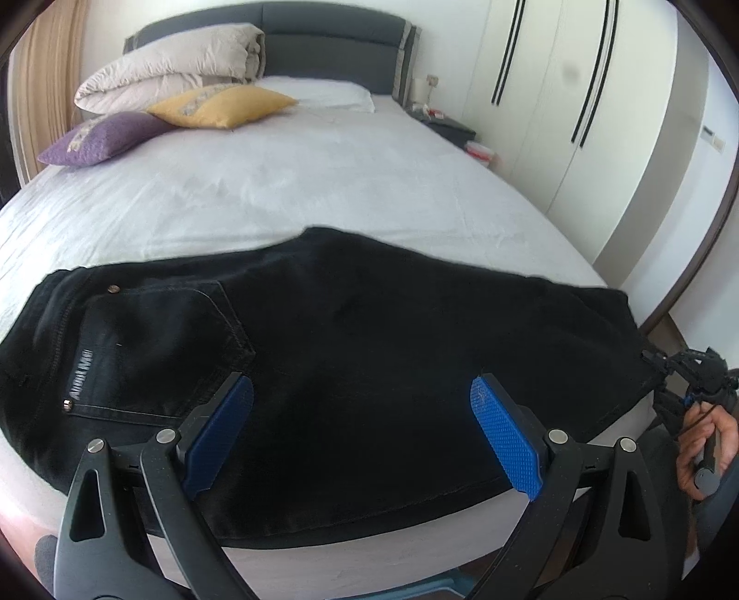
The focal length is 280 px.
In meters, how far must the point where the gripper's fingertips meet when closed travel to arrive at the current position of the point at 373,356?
0.089

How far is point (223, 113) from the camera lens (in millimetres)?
628

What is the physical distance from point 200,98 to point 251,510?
102.5cm

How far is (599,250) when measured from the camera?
0.992 metres

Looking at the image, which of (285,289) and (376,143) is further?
(376,143)

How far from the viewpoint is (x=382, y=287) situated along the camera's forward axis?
0.272 metres

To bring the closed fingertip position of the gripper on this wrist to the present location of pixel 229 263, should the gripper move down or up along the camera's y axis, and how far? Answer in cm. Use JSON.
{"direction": "up", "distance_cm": 7.0}

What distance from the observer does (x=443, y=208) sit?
1.529ft

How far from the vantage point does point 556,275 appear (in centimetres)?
39.4

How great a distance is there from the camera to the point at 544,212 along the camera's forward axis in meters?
1.300

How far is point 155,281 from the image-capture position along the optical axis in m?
0.227

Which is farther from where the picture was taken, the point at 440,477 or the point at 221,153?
the point at 221,153

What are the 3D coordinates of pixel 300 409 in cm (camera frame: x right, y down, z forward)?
(-4.0, 7.2, 17.4)

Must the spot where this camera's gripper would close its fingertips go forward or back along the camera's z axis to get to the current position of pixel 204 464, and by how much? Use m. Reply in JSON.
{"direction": "back", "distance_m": 0.067}

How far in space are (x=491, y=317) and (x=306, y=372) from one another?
7.49 inches

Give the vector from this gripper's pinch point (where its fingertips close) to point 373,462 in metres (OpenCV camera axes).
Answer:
(0.008, 0.068, 0.026)

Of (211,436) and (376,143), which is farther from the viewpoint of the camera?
(376,143)

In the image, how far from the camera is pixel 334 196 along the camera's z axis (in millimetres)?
425

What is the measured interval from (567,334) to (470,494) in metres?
0.230

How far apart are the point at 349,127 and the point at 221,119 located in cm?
40.9

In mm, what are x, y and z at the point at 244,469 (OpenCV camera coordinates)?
(-70, 102, 137)

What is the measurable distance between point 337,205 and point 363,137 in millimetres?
468

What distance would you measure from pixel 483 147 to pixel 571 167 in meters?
0.667

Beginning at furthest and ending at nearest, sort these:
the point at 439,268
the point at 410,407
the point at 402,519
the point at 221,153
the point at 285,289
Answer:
the point at 221,153
the point at 439,268
the point at 285,289
the point at 410,407
the point at 402,519

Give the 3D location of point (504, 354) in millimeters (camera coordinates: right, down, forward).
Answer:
(133, 52, 239)

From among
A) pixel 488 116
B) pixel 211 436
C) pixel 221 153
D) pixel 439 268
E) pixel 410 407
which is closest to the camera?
pixel 211 436

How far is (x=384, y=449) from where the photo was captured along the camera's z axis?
16.4cm
